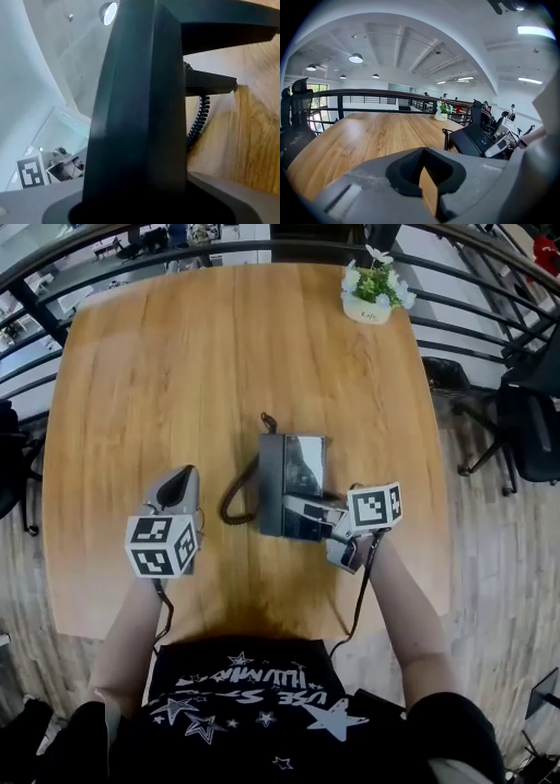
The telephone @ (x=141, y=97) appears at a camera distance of 7 centimeters.
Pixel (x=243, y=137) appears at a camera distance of 11 centimeters.
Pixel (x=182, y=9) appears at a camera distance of 8 centimeters.
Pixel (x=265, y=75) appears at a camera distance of 11 centimeters.
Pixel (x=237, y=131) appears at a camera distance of 12 centimeters.
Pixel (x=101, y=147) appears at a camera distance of 6 centimeters.
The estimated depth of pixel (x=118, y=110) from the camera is 7 centimeters.
